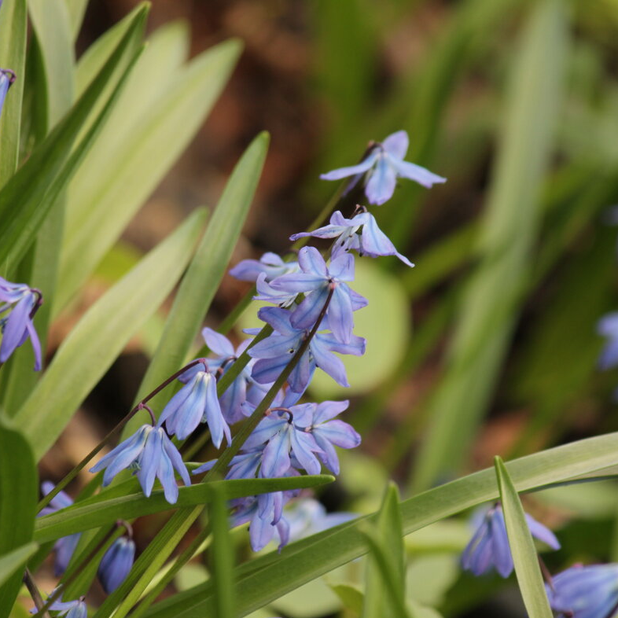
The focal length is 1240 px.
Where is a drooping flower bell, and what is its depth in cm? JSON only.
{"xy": [386, 169], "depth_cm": 26.0}
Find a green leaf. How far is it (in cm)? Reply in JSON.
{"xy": [156, 502], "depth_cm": 23.7}
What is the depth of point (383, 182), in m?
0.258
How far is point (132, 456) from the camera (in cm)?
23.3
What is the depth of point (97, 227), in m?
0.332
